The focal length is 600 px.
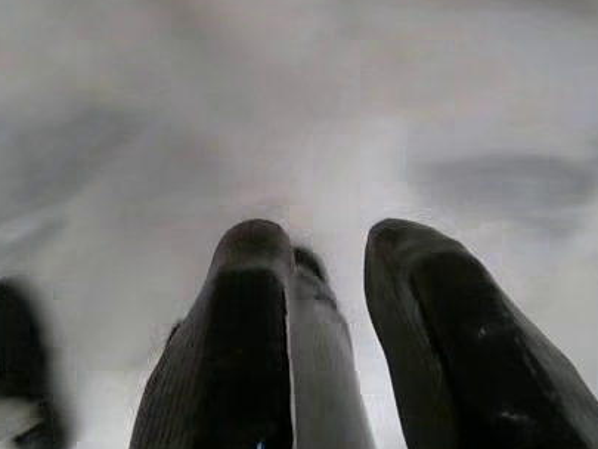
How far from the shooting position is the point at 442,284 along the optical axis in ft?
0.24

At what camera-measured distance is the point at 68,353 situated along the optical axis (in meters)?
0.67

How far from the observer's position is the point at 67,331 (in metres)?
0.68

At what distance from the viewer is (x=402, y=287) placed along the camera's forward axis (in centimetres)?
7.7

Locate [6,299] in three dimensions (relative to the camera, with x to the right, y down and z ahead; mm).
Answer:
(-288, 73, 574)

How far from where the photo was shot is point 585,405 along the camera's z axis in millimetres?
63

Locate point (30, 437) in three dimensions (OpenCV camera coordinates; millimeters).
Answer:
(-221, 176, 485)

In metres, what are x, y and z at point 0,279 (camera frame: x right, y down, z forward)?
(-0.349, 0.065, 0.681)

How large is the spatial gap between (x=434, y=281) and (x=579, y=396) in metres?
0.02

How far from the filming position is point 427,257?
0.262 ft

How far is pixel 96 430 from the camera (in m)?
0.67

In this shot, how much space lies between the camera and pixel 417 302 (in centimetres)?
7.2

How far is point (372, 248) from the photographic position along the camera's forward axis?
0.323 ft
